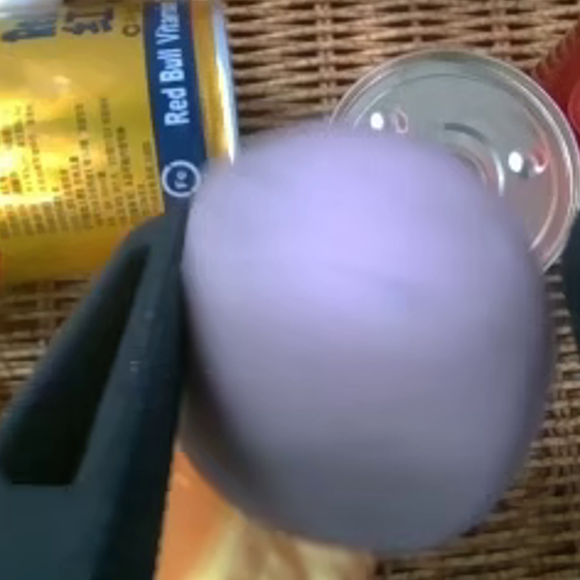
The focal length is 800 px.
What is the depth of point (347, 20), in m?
0.25
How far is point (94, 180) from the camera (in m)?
0.17
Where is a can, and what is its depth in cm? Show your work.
Location: (1, 138)
Edges: (1, 17), (33, 278)
Size in pixels = √((33 − 1)² + (278 − 17)²) = 263 px
True size ≈ 5.8 cm
Depth = focal length × true size / size in pixels = 800 × 5.8 / 263 = 17.6 cm
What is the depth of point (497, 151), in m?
0.20
